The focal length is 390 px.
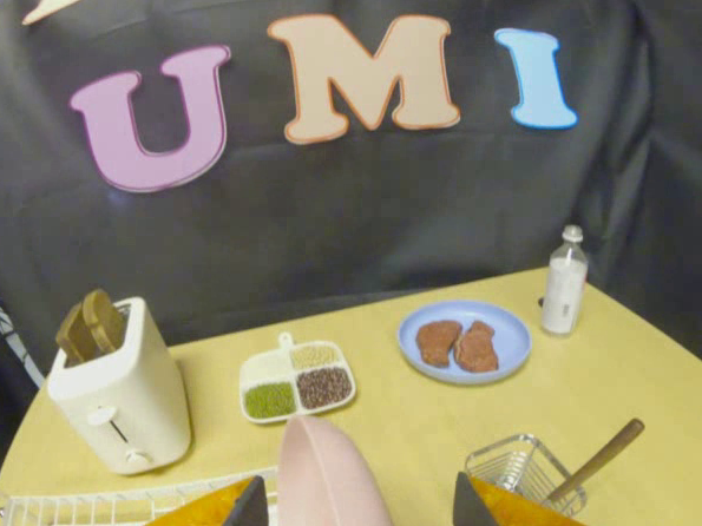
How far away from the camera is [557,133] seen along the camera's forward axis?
2.715 ft

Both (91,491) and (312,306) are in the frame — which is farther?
(312,306)

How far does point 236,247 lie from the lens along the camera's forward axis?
0.773 metres

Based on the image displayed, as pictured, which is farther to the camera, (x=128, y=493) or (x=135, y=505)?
(x=135, y=505)

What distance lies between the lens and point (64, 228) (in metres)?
0.623

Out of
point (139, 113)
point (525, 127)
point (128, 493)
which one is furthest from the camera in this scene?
point (525, 127)

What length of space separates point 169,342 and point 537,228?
0.950 meters

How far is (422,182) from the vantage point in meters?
0.821

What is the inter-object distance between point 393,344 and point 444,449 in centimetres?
25.6

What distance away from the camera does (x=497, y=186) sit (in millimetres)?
859

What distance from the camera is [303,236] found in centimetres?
80.7

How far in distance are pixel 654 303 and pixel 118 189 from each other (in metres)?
1.464

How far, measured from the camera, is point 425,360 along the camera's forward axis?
1.809 feet

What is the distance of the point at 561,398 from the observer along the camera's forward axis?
44.9 centimetres

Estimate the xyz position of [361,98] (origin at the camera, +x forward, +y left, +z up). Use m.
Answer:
(0.716, -0.016, 0.386)

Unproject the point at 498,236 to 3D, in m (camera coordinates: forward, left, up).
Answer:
(0.900, -0.357, 0.086)

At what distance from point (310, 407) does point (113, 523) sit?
31.2 centimetres

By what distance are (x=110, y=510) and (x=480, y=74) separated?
1097 millimetres

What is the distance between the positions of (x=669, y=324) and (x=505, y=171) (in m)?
0.762

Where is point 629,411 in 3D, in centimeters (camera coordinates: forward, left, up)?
(39.1, -38.5, -21.2)

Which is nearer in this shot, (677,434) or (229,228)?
(677,434)

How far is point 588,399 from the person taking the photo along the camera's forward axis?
43.5 centimetres

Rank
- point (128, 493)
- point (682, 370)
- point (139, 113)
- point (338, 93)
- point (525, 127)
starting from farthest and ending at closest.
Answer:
point (525, 127) → point (338, 93) → point (139, 113) → point (682, 370) → point (128, 493)
